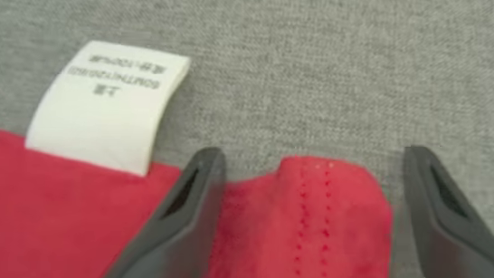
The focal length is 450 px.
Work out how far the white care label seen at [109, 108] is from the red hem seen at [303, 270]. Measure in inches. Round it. 2 inches
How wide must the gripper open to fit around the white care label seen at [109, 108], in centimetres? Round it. 3 centimetres
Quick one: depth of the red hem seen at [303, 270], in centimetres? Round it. 9 centimetres
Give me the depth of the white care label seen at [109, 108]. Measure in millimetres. 97 millimetres
